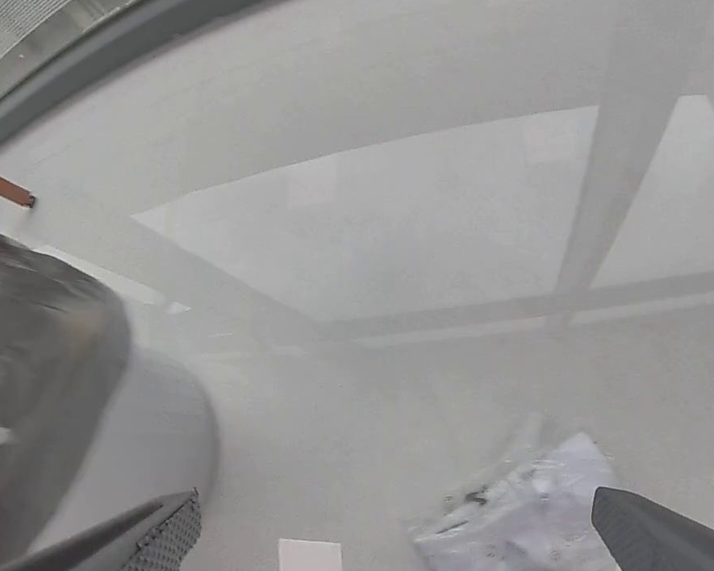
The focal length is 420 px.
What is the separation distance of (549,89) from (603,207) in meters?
0.126

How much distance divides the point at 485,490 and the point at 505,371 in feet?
0.274

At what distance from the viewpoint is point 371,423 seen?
298 millimetres

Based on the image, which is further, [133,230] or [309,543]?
[133,230]

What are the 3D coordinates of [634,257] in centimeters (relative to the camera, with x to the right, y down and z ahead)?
(20.1, -2.1, 26.5)

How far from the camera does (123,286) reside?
0.434 meters

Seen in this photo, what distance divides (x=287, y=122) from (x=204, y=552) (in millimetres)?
418

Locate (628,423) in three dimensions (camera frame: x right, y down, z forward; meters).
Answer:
(0.179, 0.091, 0.235)

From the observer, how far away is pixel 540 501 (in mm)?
230

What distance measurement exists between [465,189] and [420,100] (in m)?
0.110

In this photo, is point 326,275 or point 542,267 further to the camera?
point 326,275

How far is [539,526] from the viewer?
22.6 cm

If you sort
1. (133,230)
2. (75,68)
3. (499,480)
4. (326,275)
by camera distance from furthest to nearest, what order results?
1. (75,68)
2. (133,230)
3. (326,275)
4. (499,480)

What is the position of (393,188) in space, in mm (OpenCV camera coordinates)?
(30, -83, 353)

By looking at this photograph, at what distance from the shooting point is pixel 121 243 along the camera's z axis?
0.458 metres

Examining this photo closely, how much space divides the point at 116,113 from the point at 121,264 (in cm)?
27.9

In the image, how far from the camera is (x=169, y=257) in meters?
0.422

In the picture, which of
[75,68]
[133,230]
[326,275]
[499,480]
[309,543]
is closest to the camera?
[499,480]

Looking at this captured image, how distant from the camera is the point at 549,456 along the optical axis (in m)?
0.220

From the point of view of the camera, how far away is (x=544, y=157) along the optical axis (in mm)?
313

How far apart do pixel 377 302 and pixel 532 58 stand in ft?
0.896

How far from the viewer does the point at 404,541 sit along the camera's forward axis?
263 millimetres
